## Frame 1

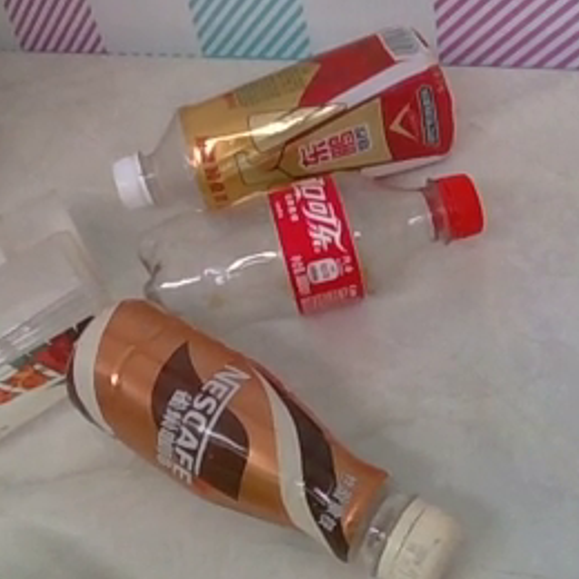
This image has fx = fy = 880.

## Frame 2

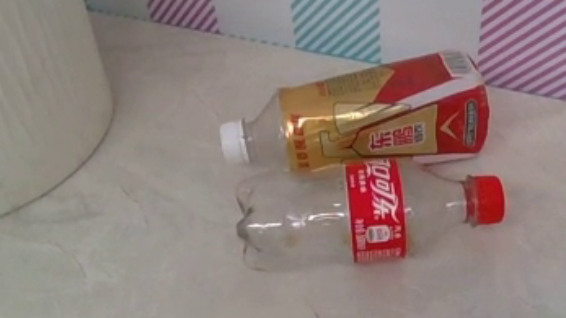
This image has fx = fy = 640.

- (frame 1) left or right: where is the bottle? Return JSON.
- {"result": "left"}
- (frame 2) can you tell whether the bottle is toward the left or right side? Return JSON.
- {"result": "right"}
